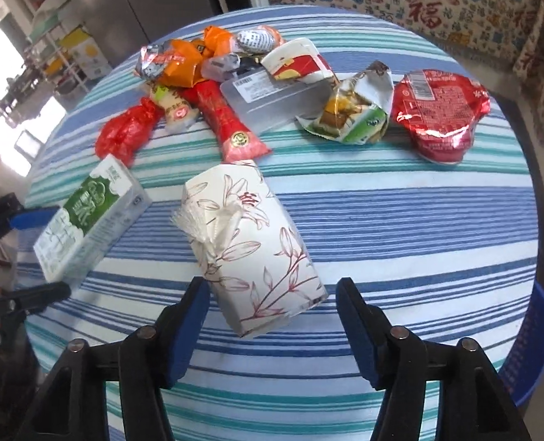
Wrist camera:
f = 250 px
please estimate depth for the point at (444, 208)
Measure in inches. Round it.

6

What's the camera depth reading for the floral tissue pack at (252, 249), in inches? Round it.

4

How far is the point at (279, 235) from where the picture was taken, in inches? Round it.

4

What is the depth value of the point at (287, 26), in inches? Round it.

12

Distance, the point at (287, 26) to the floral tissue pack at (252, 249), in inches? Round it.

14

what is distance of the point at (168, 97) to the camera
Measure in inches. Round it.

8

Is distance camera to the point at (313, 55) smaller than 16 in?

yes

